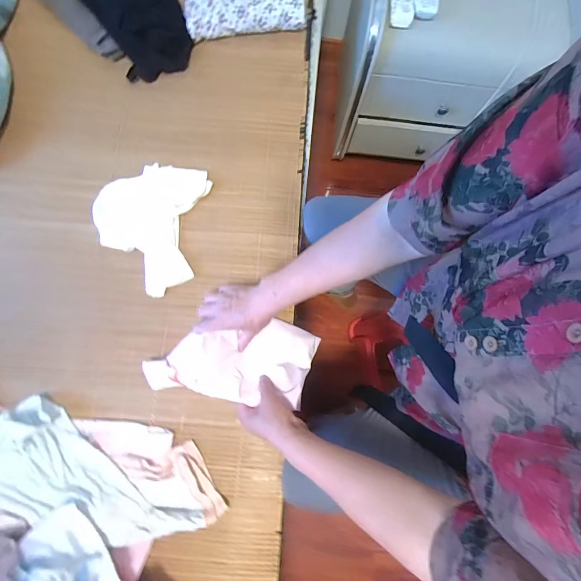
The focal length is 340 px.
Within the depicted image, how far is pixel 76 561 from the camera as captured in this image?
0.446m

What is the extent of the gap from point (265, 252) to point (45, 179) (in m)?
0.443

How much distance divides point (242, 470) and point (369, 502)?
247mm

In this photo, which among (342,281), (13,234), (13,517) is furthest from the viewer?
(13,234)

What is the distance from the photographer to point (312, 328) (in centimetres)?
102.7

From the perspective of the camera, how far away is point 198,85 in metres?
0.693

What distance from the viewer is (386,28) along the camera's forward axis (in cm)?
72.3

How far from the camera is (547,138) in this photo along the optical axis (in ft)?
0.714

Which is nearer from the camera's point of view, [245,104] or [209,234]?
[209,234]

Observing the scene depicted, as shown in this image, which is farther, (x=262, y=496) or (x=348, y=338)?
(x=348, y=338)

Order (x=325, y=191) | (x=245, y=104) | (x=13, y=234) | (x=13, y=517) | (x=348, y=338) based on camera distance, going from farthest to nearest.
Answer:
(x=325, y=191)
(x=348, y=338)
(x=245, y=104)
(x=13, y=234)
(x=13, y=517)

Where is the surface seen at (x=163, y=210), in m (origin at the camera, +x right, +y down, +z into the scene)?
(-0.235, -0.148, 0.621)

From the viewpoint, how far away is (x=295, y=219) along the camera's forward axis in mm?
644

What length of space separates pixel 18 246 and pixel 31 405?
0.921ft

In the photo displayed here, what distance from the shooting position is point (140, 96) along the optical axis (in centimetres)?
69.2

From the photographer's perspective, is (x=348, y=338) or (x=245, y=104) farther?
(x=348, y=338)

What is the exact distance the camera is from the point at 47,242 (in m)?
0.610

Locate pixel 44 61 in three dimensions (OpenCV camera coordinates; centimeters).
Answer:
(-51.0, -47.3, 69.8)

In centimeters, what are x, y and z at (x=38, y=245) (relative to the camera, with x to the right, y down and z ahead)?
(-45.4, -8.0, 60.8)

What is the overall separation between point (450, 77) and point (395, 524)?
90.3 cm

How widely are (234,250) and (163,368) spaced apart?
0.773 ft

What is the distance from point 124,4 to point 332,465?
0.910 m

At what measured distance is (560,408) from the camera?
8.77 inches
